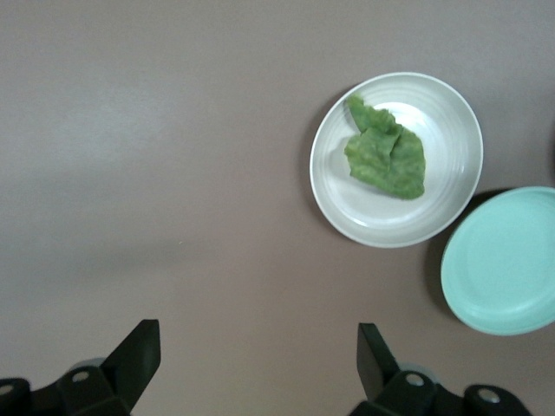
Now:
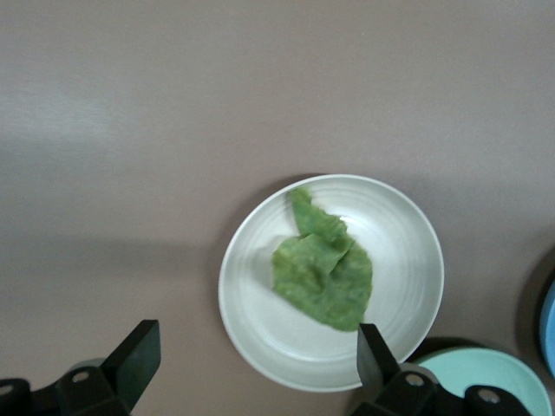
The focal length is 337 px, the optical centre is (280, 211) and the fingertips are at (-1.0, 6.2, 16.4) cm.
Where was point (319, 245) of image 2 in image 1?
[376, 134]
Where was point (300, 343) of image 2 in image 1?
[378, 215]
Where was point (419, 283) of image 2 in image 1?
[462, 149]
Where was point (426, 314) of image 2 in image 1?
[472, 171]
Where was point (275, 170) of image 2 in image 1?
[330, 87]
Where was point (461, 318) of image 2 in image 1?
[505, 171]
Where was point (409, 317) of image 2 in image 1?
[460, 177]
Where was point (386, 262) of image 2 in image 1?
[432, 138]
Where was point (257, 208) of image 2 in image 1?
[324, 119]
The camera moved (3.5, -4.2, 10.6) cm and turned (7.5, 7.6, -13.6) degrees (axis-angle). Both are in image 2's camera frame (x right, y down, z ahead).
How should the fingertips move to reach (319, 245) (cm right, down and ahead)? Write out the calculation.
Same point in image 1: (376, 134)
Lens distortion: small
With the camera's turn undone = (376, 134) rotated by (-7.5, -7.6, 13.6) degrees = (338, 199)
Parallax in y = 199 − 245 = -46 px
Pixels from centre = 199 − 211 = -12 px
Depth = (focal length × move down − pixels from centre × move ahead) ÷ parallax = (337 × (-4.2) − (-12) × 10.6) ÷ (-46) = (-1415.4 − (-127.2)) ÷ (-46) = -1288.2 ÷ (-46) = 28.0 cm
Right of the camera = (x − centre x) × depth ÷ focal length = (319 − 280) × 28.0 ÷ 337 = 3.2 cm
Down from the camera = (y − centre y) × depth ÷ focal length = (245 − 211) × 28.0 ÷ 337 = 2.8 cm
From the fingertips = (right, down, depth) − fingertips = (3.2, 2.8, 28.0) − (-1.0, 6.2, 16.4) = (4.2, -3.4, 11.6) cm
Would the fingertips close on that exact spot? no
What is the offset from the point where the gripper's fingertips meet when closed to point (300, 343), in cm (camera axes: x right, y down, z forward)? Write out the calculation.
Same point in image 1: (378, 215)
Lens distortion: small
With the camera's turn undone = (378, 215) rotated by (-7.5, -7.6, 13.6) degrees = (324, 276)
Parallax in y = 276 − 343 = -67 px
Pixels from centre = 276 − 211 = 65 px
Depth = (focal length × move down − pixels from centre × move ahead) ÷ parallax = (337 × (-4.2) − 65 × 10.6) ÷ (-67) = (-1415.4 − 689) ÷ (-67) = -2104.4 ÷ (-67) = 31.4 cm
Right of the camera = (x − centre x) × depth ÷ focal length = (300 − 280) × 31.4 ÷ 337 = 1.9 cm
Down from the camera = (y − centre y) × depth ÷ focal length = (343 − 211) × 31.4 ÷ 337 = 12.3 cm
From the fingertips = (right, down, depth) − fingertips = (1.9, 12.3, 31.4) − (-1.0, 6.2, 16.4) = (2.9, 6.1, 15.0) cm
Would the fingertips close on that exact spot? no
